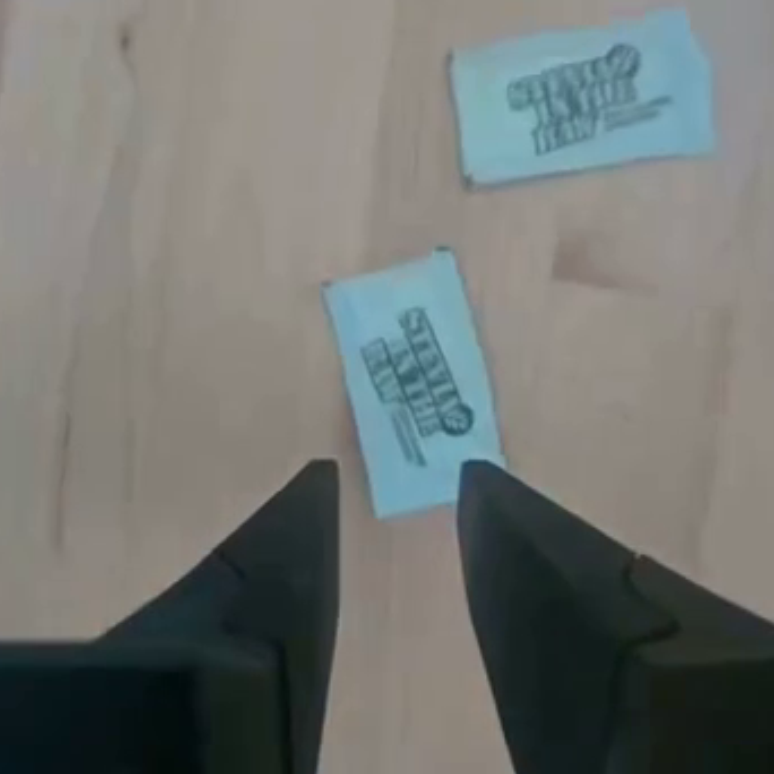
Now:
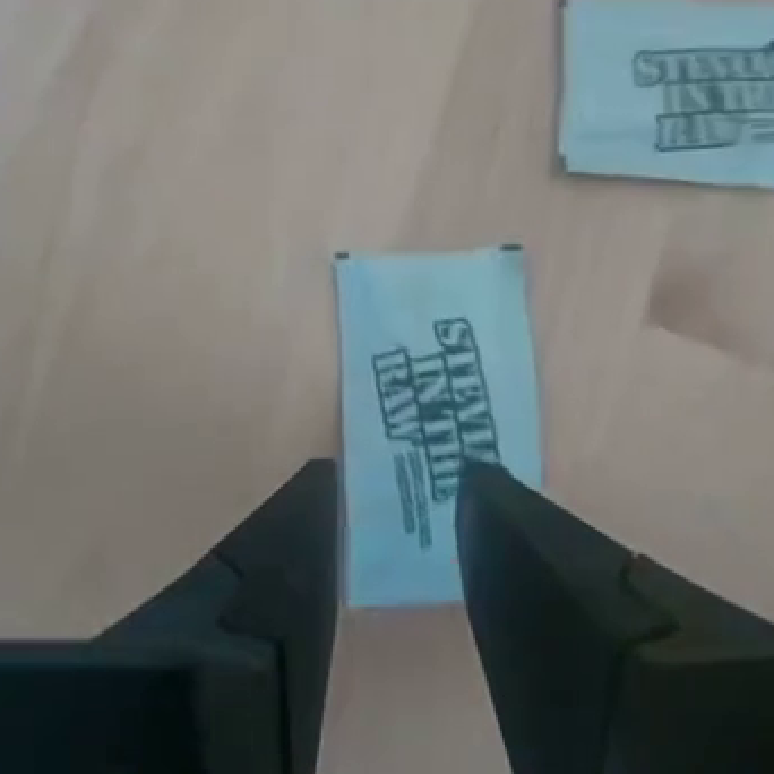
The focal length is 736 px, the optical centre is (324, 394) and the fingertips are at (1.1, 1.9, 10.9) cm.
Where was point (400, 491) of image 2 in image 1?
[396, 434]
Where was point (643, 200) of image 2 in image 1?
[534, 191]
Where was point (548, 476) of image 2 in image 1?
[497, 403]
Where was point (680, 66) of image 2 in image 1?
[543, 86]
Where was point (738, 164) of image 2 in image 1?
[600, 149]
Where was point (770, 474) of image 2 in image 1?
[659, 372]
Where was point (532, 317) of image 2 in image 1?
[468, 296]
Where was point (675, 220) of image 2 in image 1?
[561, 200]
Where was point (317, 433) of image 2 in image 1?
[332, 406]
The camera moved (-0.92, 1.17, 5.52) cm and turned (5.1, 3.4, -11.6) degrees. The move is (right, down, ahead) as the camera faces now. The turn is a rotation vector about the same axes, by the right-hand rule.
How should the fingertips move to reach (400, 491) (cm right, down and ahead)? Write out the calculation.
In image 1: (396, 434)
Lens distortion: small
Without the rotation = (396, 434) rotated by (-5.1, -3.4, 11.6) degrees = (337, 509)
Shift in x = 337 - 400 = -63 px
Pixels from centre = 337 - 324 = 13 px
Depth = (focal length * move right - pixels from centre * move ahead) / shift = (736 * (-0.92) - 13 * 5.52) / (-63) = (-677.12 - 71.76) / (-63) = -748.88 / (-63) = 11.9 cm
Right of the camera = (x - centre x) * depth / focal length = (400 - 324) * 11.9 / 736 = 1.2 cm
Down from the camera = (y - centre y) * depth / focal length = (491 - 394) * 11.9 / 736 = 1.6 cm
From the fingertips = (right, down, depth) - fingertips = (1.2, 1.6, 11.9) - (1.1, 1.9, 10.9) = (0.1, -0.3, 1.0) cm
Would the fingertips close on that exact spot? maybe
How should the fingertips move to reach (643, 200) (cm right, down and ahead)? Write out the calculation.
In image 1: (534, 191)
Lens distortion: small
Without the rotation = (534, 191) rotated by (-5.1, -3.4, 11.6) degrees = (513, 302)
Shift in x = 513 - 643 = -130 px
Pixels from centre = 513 - 324 = 189 px
Depth = (focal length * move right - pixels from centre * move ahead) / shift = (736 * (-0.92) - 189 * 5.52) / (-130) = (-677.12 - 1043.28) / (-130) = -1720.4 / (-130) = 13.2 cm
Right of the camera = (x - centre x) * depth / focal length = (643 - 324) * 13.2 / 736 = 5.7 cm
Down from the camera = (y - centre y) * depth / focal length = (200 - 394) * 13.2 / 736 = -3.5 cm
From the fingertips = (right, down, depth) - fingertips = (5.7, -3.5, 13.2) - (1.1, 1.9, 10.9) = (4.6, -5.4, 2.3) cm
Would the fingertips close on that exact spot? no
